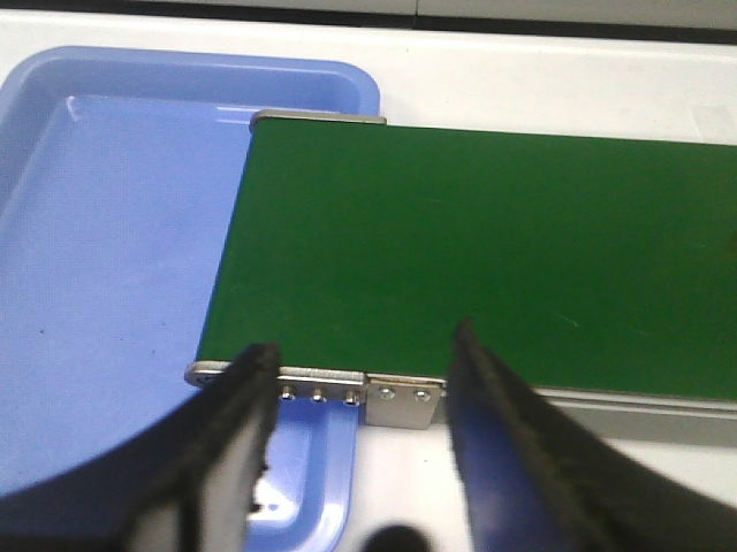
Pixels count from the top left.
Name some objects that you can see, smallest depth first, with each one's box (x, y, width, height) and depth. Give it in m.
1. green board: [198, 120, 539, 279]; 0.283 m
2. blue plastic tray: [0, 47, 379, 503]; 0.391 m

